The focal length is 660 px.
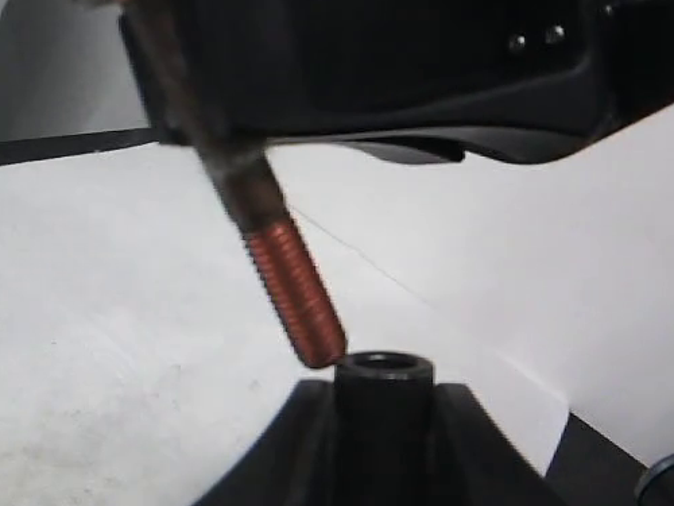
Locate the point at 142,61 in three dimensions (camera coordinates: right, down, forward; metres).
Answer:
(-0.028, -0.028, 0.100)

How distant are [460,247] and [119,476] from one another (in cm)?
45.3

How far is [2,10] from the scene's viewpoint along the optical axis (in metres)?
0.727

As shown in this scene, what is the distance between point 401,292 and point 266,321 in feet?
0.716

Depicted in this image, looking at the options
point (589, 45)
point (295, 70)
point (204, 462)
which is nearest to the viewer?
point (295, 70)

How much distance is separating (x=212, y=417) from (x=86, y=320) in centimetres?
13.1

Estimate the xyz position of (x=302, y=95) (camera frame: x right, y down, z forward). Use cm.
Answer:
(-0.5, -2.2, 9.5)

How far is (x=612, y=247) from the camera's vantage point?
0.673 meters

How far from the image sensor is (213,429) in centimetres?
50.7

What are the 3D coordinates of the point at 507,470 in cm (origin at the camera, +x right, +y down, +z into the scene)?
(2.2, 2.8, 8.5)

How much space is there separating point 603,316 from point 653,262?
0.080 meters

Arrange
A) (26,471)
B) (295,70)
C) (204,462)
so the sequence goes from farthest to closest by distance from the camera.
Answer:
(204,462)
(26,471)
(295,70)

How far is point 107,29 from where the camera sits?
3.059 feet

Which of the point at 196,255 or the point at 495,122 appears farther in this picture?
the point at 196,255

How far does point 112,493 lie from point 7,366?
0.123 metres

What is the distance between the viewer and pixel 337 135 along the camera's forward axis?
100mm

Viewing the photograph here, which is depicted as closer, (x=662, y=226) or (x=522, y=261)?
(x=662, y=226)

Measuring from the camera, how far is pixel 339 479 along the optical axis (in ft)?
0.354

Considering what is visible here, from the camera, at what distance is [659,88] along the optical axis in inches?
4.82

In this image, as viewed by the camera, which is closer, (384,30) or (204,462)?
(384,30)

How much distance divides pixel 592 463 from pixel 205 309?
423 millimetres

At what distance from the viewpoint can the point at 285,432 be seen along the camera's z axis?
0.095 metres

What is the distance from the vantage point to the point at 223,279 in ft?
2.208
